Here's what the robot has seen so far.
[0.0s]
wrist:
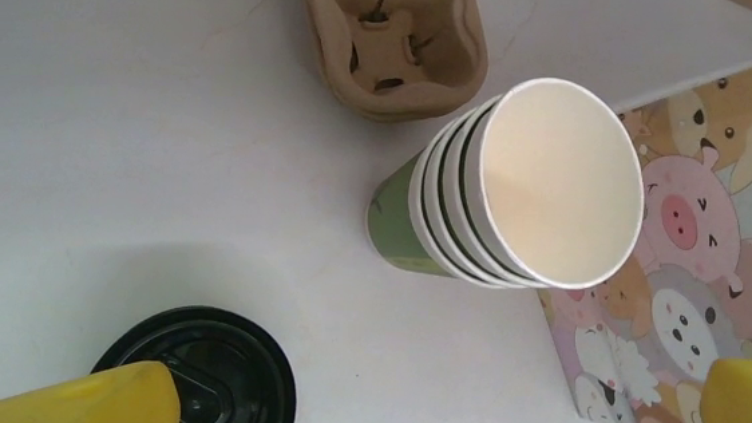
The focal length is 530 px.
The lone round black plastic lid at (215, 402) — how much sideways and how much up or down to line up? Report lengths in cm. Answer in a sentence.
I'd say 10.6 centimeters to the left and 12.9 centimeters down.
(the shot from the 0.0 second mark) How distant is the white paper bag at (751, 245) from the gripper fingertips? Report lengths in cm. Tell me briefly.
Something like 19.4 centimeters.
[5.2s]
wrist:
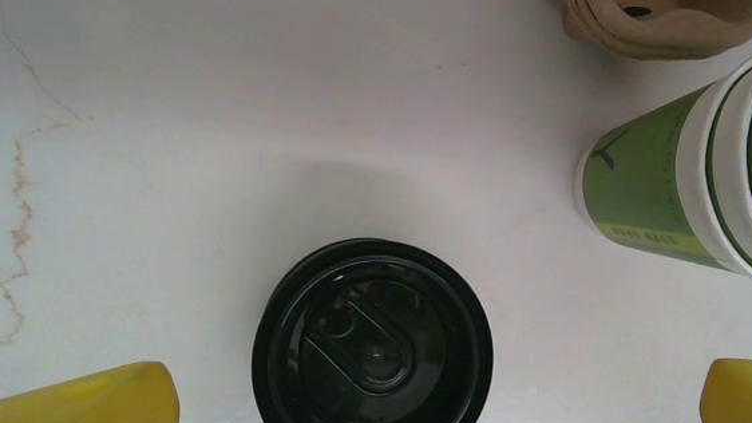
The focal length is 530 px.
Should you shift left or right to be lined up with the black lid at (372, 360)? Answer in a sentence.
It's left for the black lid at (372, 360).
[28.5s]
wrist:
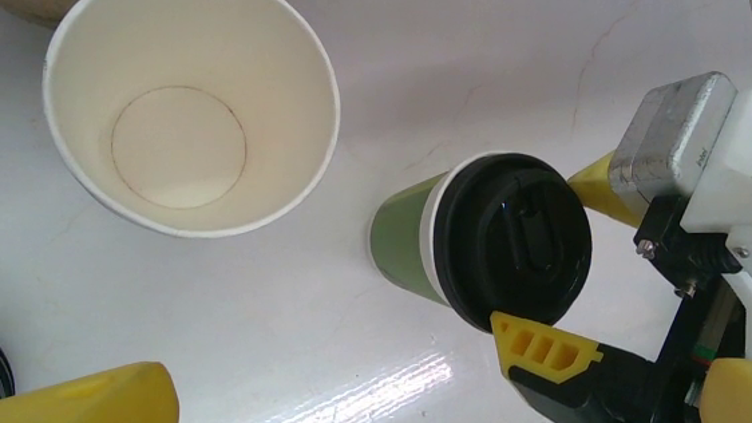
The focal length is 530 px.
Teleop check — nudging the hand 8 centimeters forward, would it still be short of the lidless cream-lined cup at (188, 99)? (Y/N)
Y
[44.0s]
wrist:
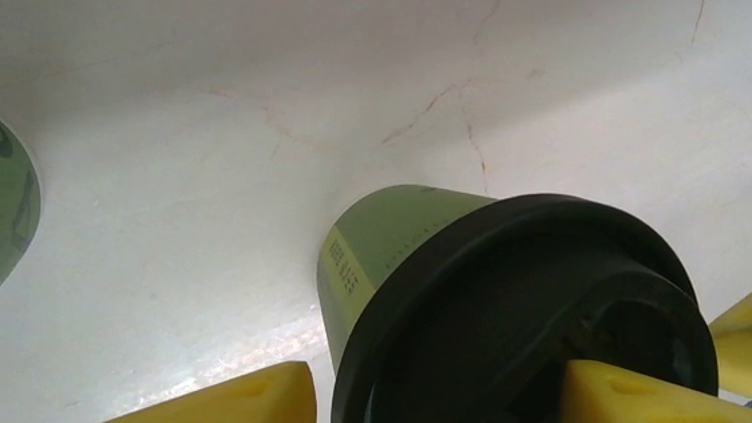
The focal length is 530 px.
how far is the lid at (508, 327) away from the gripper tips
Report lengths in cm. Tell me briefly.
Around 1.8 centimeters to the lid at (508, 327).
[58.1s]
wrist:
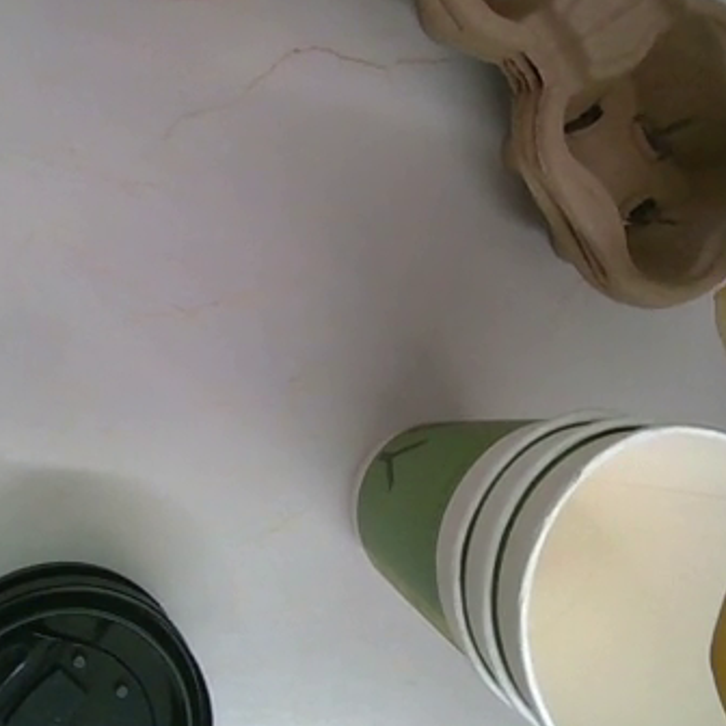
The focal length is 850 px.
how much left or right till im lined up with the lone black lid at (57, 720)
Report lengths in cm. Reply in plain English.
Roughly 7.0 centimeters to the left for the lone black lid at (57, 720).
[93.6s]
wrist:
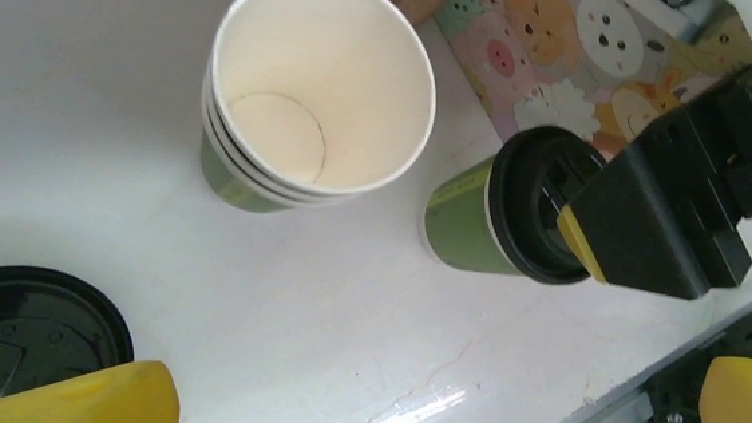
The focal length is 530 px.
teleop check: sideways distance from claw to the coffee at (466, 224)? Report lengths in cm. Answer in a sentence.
That's 1.8 centimeters to the right.
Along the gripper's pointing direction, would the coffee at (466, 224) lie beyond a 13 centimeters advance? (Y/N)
Y
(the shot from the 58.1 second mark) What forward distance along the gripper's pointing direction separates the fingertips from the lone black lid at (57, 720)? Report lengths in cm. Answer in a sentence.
The lone black lid at (57, 720) is 11.3 centimeters ahead.
